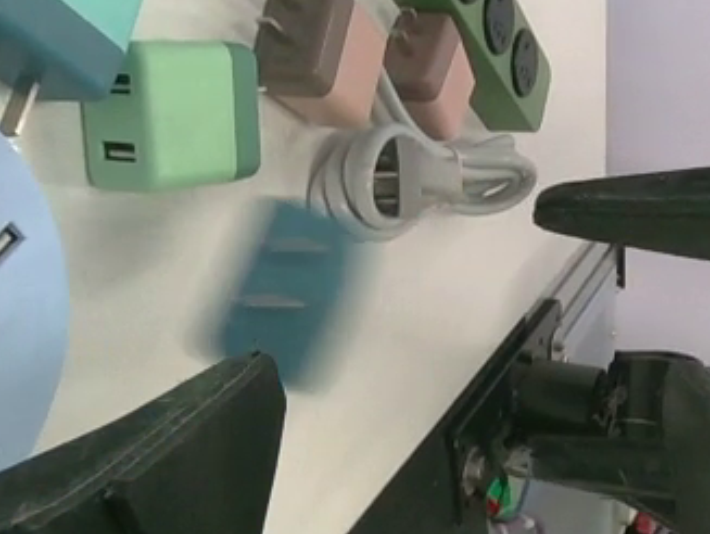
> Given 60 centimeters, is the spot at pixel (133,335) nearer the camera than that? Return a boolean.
true
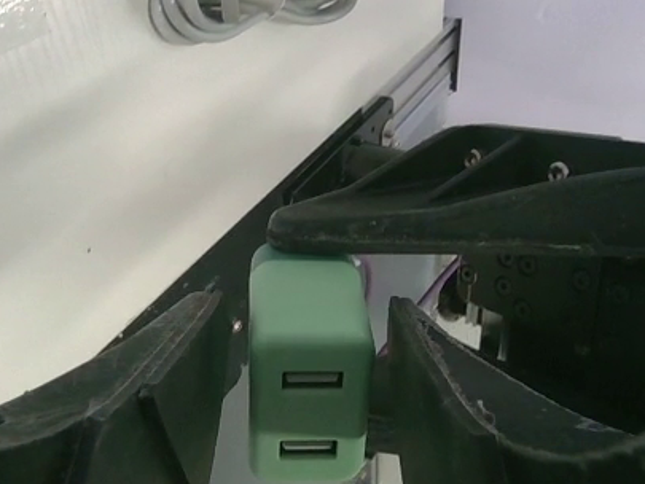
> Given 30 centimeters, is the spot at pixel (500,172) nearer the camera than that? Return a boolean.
true
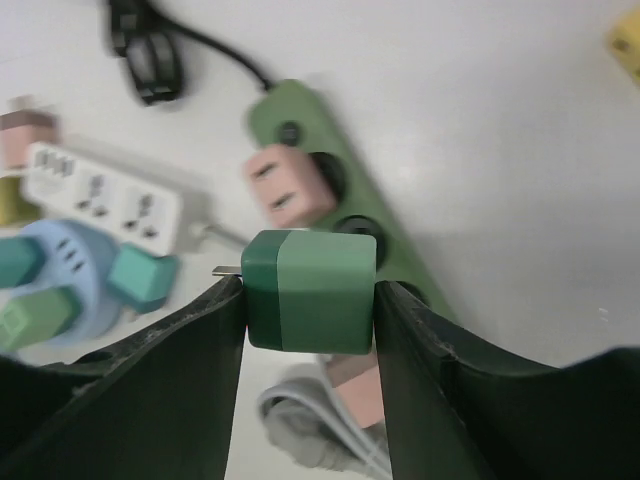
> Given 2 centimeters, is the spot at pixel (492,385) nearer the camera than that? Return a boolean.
false
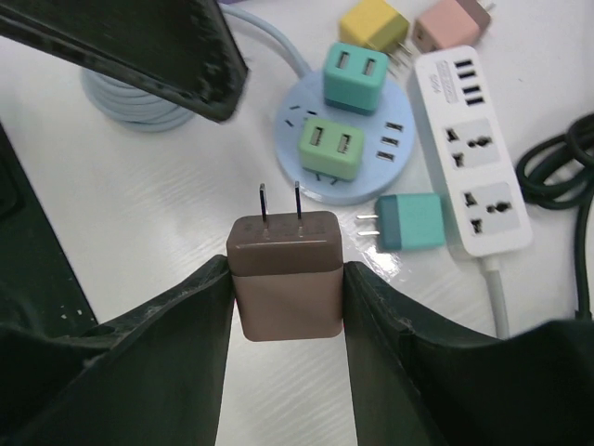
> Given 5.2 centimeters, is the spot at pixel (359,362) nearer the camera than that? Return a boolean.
false
